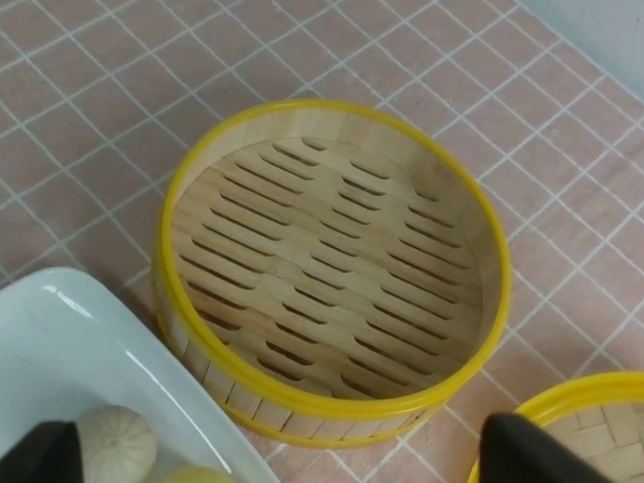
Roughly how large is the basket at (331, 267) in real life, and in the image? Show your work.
Physical size: about 22.4 cm
Opposite edges: (199, 143), (450, 395)
Size in pixels = sqrt((450 - 199)^2 + (395 - 143)^2) = 356 px
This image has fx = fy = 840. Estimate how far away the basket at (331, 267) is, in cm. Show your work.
Depth = focal length * physical size / size in pixels = 840 * 22.4 / 356 = 52.9 cm
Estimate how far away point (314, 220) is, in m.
0.58
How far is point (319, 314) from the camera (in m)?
0.54
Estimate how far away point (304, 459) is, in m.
0.52
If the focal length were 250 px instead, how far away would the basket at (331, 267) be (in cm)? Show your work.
Depth = focal length * physical size / size in pixels = 250 * 22.4 / 356 = 15.7 cm
